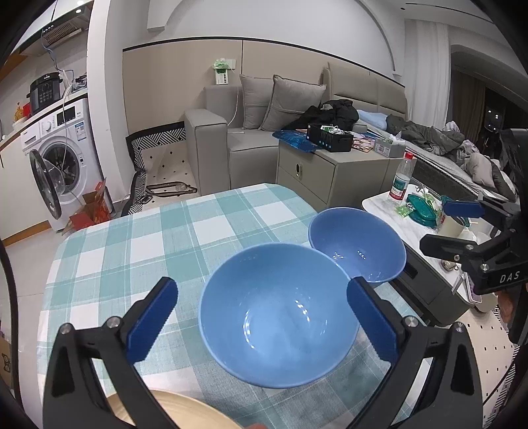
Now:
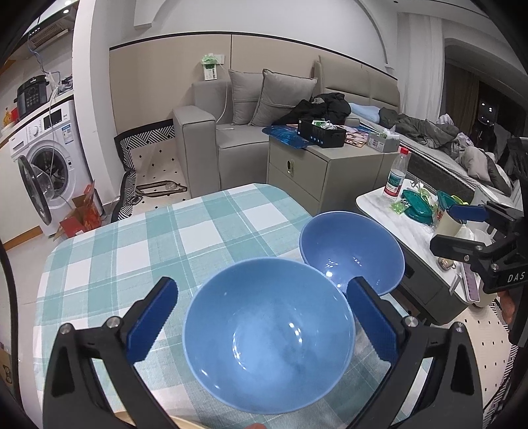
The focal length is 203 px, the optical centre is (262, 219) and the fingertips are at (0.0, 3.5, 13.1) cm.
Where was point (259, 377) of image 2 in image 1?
[269, 358]
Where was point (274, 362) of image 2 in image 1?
[283, 343]
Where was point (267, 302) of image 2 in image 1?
[277, 287]
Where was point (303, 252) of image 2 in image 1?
[312, 243]
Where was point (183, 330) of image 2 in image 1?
[196, 313]
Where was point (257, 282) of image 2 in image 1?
[269, 266]
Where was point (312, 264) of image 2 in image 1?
[320, 250]
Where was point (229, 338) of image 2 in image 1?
[240, 319]
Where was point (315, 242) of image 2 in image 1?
[322, 236]
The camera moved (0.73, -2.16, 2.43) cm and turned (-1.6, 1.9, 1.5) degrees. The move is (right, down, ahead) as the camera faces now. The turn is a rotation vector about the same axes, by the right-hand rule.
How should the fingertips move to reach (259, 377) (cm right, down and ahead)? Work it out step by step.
In image 1: (269, 358)
Lens distortion: too large to triangulate
Depth ≈ 17.7 cm
Right of the camera ≈ -0.4 cm
Down from the camera ≈ 17.9 cm
Offset = (right, down, depth) - fingertips = (-0.4, 17.9, 17.7) - (0.0, 3.5, 13.1) = (-0.4, 14.4, 4.6) cm
Would closing now pinch that exact spot? no
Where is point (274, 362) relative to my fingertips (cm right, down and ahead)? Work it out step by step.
In image 1: (283, 343)
Lens distortion: too large to triangulate
Depth ≈ 19.6 cm
Right of the camera ≈ 1.4 cm
Down from the camera ≈ 16.9 cm
Offset = (right, down, depth) - fingertips = (1.4, 16.9, 19.6) - (0.0, 3.5, 13.1) = (1.4, 13.4, 6.5) cm
Would closing now pinch that exact spot? no
